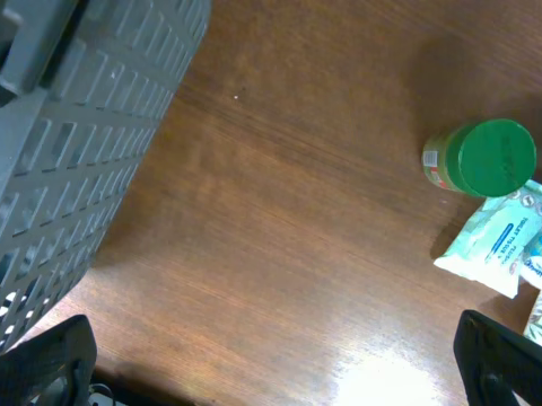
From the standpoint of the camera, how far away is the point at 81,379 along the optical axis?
0.297 feet

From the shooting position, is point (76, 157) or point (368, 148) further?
point (368, 148)

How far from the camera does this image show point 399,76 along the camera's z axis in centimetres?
37.5

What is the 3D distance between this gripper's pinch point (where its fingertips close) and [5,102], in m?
0.13

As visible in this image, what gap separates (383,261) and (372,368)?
0.13 m

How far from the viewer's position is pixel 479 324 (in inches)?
3.34

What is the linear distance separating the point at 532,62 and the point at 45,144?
44.0cm

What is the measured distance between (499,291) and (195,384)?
34.9 centimetres

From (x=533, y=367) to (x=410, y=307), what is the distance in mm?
364

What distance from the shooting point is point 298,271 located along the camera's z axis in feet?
1.32

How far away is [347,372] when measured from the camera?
1.367 feet

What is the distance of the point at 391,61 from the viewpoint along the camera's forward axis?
1.226 ft

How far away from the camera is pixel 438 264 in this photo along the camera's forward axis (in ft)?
1.26

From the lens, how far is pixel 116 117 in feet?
0.78

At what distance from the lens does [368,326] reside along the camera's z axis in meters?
0.41

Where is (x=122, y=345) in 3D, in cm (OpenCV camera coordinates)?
(-16.9, 16.3, 41.9)

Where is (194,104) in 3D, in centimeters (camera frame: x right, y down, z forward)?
(-7.9, -10.3, 38.4)

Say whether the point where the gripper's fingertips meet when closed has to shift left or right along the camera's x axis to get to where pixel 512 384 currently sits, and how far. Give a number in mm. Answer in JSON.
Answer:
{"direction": "right", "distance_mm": 48}

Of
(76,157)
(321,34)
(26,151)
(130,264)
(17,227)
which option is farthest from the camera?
(130,264)

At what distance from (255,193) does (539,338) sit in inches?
13.09

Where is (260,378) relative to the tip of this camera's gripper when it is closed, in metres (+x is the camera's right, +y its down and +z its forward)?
(-0.013, 0.168, 0.325)

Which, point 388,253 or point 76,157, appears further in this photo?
point 388,253

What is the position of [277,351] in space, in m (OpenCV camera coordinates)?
(0.007, 0.169, 0.415)

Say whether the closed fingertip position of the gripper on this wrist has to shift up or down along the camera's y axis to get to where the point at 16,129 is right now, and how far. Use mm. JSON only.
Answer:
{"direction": "up", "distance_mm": 63}

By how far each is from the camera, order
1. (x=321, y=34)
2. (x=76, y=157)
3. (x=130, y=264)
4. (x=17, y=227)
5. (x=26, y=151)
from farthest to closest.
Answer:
(x=130, y=264)
(x=321, y=34)
(x=76, y=157)
(x=17, y=227)
(x=26, y=151)

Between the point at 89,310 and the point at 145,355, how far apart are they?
8.1cm

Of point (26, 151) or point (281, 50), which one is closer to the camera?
point (26, 151)
